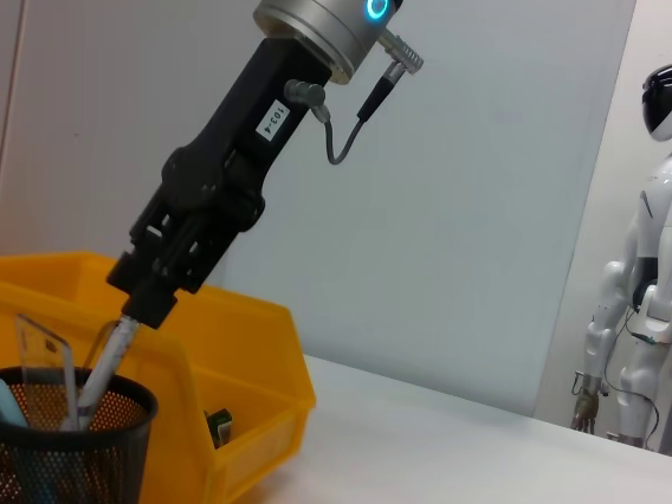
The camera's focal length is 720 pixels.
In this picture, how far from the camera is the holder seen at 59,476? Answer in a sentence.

It's 0.293 m away.

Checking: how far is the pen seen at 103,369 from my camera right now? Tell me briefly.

Looks like 0.350 m.

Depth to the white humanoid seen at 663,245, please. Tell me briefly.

About 1.898 m.

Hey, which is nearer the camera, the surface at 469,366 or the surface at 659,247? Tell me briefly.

Should be the surface at 469,366.

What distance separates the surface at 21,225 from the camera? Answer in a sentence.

It's about 0.554 m away.

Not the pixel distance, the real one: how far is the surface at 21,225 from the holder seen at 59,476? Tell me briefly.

Approximately 0.311 m.

